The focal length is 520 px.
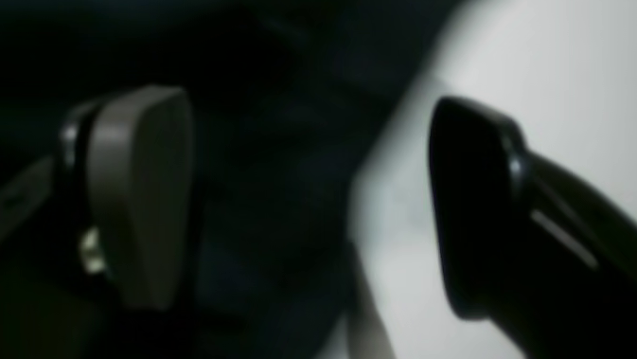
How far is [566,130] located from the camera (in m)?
0.248

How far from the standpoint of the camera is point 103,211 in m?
0.078

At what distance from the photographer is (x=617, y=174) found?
0.829 ft

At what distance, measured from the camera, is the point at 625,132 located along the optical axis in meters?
0.260

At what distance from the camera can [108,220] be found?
79 millimetres

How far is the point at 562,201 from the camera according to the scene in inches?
2.98

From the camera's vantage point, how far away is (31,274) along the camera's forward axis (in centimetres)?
7.1

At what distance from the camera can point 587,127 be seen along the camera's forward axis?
0.829 feet
